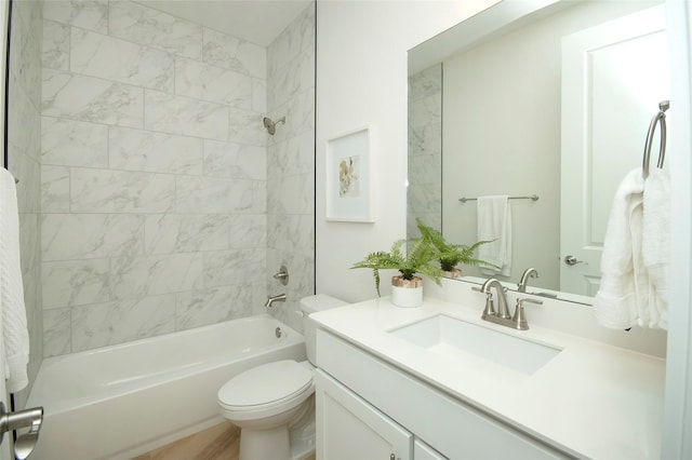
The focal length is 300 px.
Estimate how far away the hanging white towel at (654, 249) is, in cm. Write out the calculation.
Edges: (656, 168), (655, 328)
Real size ≈ 30.3 cm
Size in the image = √((656 - 655)² + (328 - 168)²) = 160 px
Distance from the camera = focal length × real size / size in the image = 300 × 30.3 / 160 = 56.8 cm
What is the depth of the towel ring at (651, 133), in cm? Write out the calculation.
Edges: (659, 103), (648, 175)
Real size ≈ 17.2 cm
Size in the image = √((659 - 648)² + (175 - 103)²) = 73 px
Distance from the camera = focal length × real size / size in the image = 300 × 17.2 / 73 = 70.7 cm
